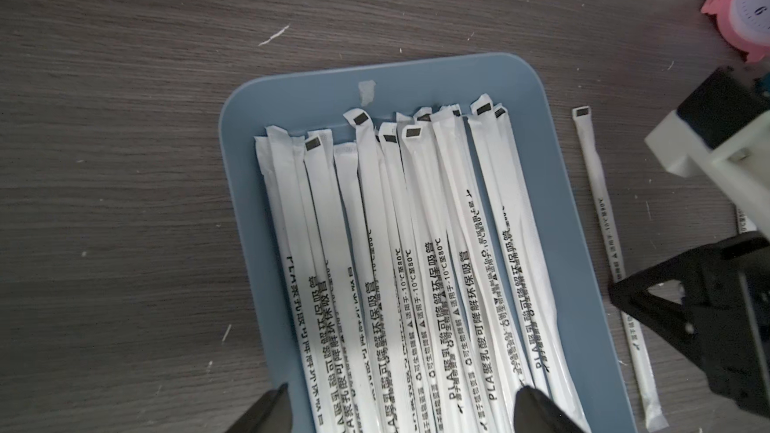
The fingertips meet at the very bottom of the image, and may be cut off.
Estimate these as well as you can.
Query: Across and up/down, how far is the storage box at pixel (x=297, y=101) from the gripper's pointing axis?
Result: left by 0.054 m and up by 0.080 m
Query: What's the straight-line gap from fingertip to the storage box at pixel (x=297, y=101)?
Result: 0.153 m
